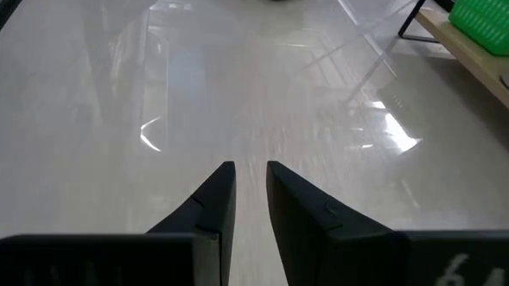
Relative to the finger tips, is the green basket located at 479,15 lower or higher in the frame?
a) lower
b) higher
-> b)
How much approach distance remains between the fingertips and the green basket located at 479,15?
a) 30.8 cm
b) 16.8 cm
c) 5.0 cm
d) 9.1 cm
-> a)
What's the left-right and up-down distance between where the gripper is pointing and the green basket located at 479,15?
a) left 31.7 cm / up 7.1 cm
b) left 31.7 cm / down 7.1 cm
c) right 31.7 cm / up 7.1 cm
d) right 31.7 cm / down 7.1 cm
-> c)
